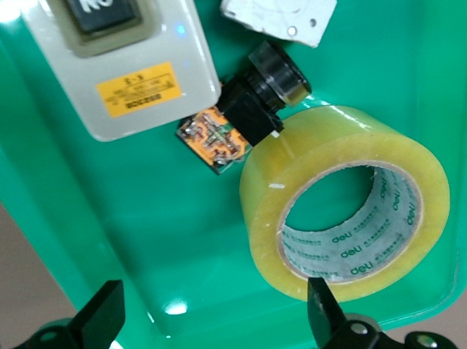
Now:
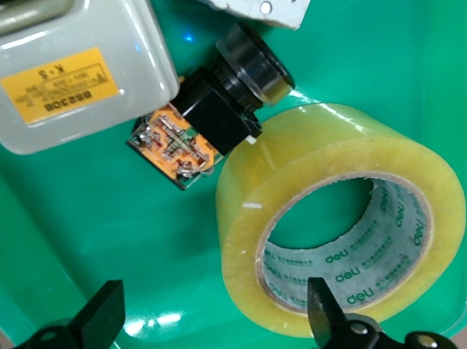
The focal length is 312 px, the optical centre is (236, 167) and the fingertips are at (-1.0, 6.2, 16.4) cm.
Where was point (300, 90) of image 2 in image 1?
[315, 94]
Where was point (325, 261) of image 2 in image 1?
[332, 241]
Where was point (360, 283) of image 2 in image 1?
[362, 258]
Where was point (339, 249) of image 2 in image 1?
[344, 231]
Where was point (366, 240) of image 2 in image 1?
[367, 223]
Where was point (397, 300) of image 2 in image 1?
[393, 271]
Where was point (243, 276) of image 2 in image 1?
[266, 246]
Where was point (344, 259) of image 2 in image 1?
[348, 239]
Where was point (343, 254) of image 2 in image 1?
[348, 236]
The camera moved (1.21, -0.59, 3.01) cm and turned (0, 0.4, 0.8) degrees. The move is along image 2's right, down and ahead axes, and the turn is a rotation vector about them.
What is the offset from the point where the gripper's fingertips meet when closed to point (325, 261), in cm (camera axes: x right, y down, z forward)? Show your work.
Same point in image 1: (332, 241)
Lens distortion: small
Corrected for the turn = (332, 241) rotated by (0, -0.4, -0.8) degrees = (331, 240)
Parallax in y = 240 - 261 = -21 px
Pixels from centre = 240 - 167 = 73 px
Depth = (focal length * move down - pixels from centre * move ahead) / parallax = (312 * (-0.59) - 73 * 3.01) / (-21) = (-184.08 - 219.73) / (-21) = -403.81 / (-21) = 19.2 cm
Right of the camera = (x - centre x) * depth / focal length = (325 - 236) * 19.2 / 312 = 5.5 cm
Down from the camera = (y - centre y) * depth / focal length = (261 - 167) * 19.2 / 312 = 5.8 cm
From the fingertips = (right, down, depth) - fingertips = (5.5, 5.8, 19.2) - (-1.0, 6.2, 16.4) = (6.5, -0.4, 2.8) cm
Between the fingers? no
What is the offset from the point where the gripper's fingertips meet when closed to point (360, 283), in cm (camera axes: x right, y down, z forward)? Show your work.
Same point in image 1: (362, 258)
Lens distortion: small
Corrected for the turn = (362, 258) rotated by (0, -0.4, -0.8) degrees = (361, 256)
Parallax in y = 256 - 283 = -27 px
Pixels from centre = 256 - 167 = 89 px
Depth = (focal length * move down - pixels from centre * move ahead) / parallax = (312 * (-0.59) - 89 * 3.01) / (-27) = (-184.08 - 267.89) / (-27) = -451.97 / (-27) = 16.7 cm
Right of the camera = (x - centre x) * depth / focal length = (360 - 236) * 16.7 / 312 = 6.6 cm
Down from the camera = (y - centre y) * depth / focal length = (283 - 167) * 16.7 / 312 = 6.2 cm
From the fingertips = (right, down, depth) - fingertips = (6.6, 6.2, 16.7) - (-1.0, 6.2, 16.4) = (7.6, 0.0, 0.3) cm
Between the fingers? no
